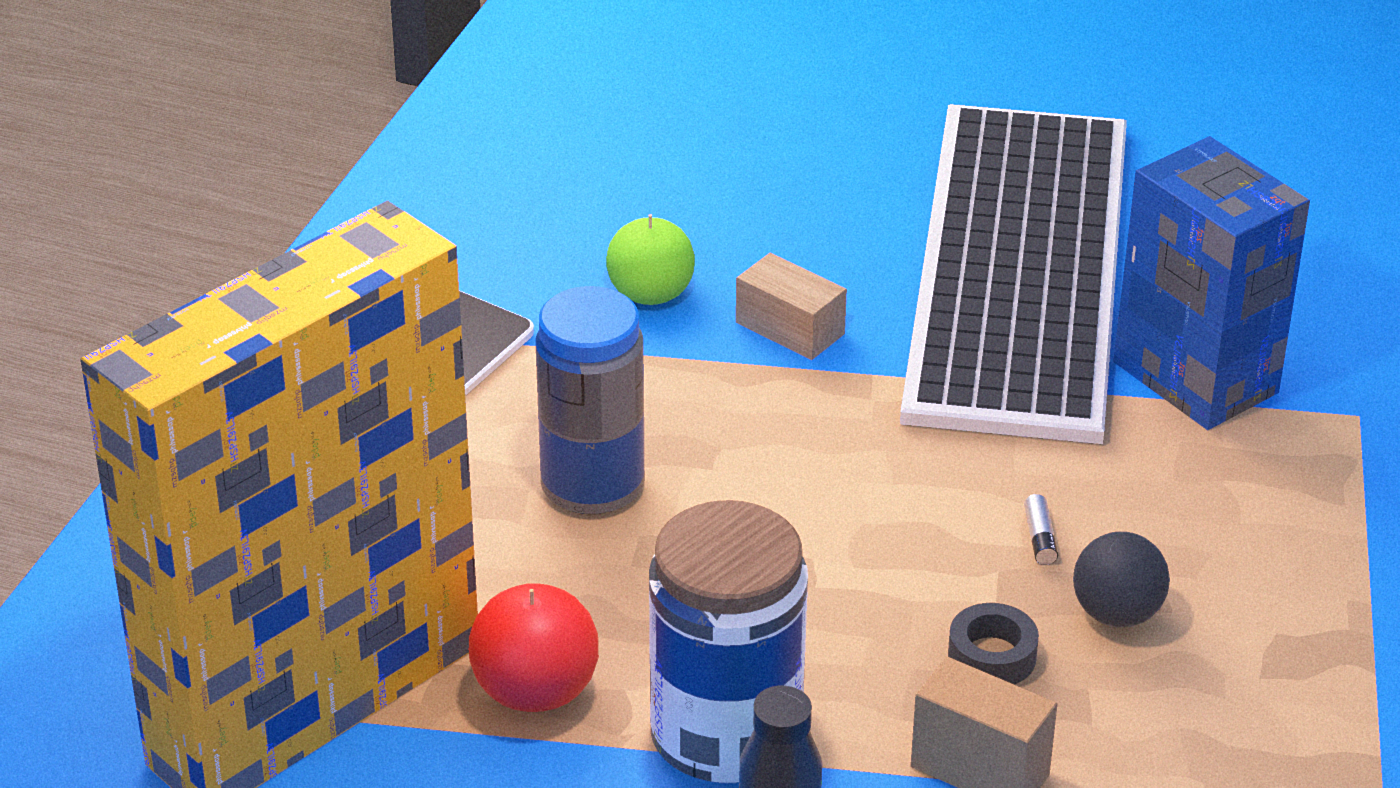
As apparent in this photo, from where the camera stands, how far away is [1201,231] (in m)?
1.86

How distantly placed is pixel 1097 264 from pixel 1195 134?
0.673 feet

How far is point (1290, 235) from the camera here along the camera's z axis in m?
1.88

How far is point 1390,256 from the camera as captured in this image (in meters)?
2.08

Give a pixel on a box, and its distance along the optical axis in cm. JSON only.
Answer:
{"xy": [981, 730], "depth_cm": 165.3}

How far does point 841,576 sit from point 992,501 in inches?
4.70

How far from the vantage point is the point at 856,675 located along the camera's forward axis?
1.76 metres

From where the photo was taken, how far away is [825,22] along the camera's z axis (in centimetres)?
231.5

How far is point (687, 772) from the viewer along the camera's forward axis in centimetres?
168.9

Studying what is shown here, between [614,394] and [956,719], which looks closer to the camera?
[956,719]

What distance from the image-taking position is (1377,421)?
1944 millimetres

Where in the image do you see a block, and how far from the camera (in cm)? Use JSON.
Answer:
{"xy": [790, 305], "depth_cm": 197.6}

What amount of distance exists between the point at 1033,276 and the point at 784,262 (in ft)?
0.56

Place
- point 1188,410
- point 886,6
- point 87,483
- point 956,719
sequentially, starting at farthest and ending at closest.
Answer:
point 87,483, point 886,6, point 1188,410, point 956,719

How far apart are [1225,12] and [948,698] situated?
2.801ft

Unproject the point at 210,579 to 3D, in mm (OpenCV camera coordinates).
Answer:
(-256, 97, 1577)

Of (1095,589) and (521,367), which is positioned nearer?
(1095,589)

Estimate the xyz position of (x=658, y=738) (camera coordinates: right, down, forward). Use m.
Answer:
(-0.023, 0.194, 1.696)

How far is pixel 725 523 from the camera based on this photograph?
1646 mm
